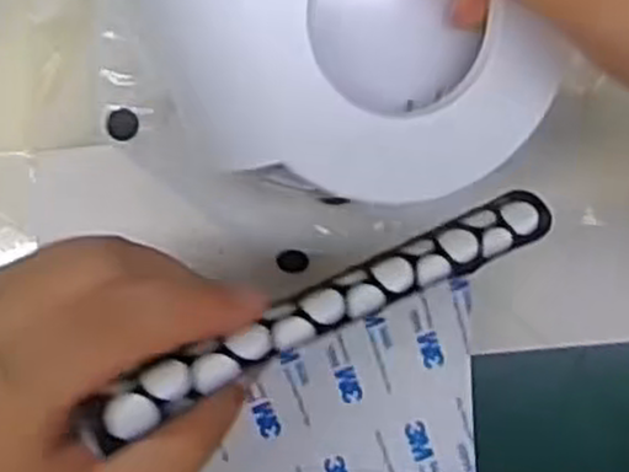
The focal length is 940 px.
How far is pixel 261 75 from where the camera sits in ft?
0.68

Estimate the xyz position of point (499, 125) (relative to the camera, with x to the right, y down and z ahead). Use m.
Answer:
(0.045, -0.027, 0.224)

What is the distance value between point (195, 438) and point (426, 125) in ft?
0.30

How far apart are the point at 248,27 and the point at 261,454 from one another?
14.6cm

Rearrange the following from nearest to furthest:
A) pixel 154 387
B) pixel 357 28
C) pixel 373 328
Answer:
pixel 154 387 → pixel 357 28 → pixel 373 328

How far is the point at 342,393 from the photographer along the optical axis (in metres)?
0.29

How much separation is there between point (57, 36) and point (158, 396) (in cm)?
17.3

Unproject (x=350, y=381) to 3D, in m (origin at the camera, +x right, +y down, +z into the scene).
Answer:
(0.011, 0.045, 0.293)

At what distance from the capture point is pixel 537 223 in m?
0.24

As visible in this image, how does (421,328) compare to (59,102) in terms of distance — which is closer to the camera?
(421,328)

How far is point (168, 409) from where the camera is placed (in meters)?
0.20

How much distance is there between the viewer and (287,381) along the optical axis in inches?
11.45

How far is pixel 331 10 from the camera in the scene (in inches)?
8.93

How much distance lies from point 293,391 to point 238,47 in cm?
12.4

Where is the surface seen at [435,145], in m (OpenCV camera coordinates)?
(0.028, -0.021, 0.220)

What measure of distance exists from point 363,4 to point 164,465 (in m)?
0.12

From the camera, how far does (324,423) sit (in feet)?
0.97

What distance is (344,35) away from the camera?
229 mm

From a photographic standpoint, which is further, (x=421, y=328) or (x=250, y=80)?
(x=421, y=328)

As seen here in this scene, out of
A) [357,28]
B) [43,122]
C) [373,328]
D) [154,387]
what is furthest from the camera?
[43,122]

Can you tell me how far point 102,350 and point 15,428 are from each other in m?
0.03

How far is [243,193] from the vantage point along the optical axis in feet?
0.97

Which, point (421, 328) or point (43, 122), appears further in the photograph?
point (43, 122)
